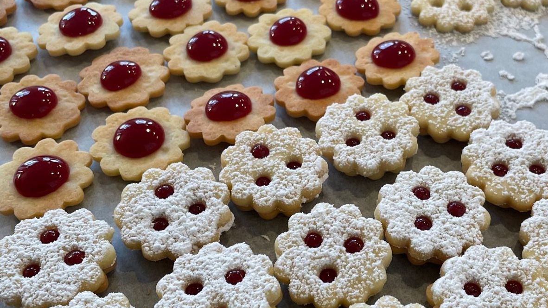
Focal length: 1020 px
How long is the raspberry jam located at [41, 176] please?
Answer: around 2.2 cm
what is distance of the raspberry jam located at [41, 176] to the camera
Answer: Close to 38.3 cm.
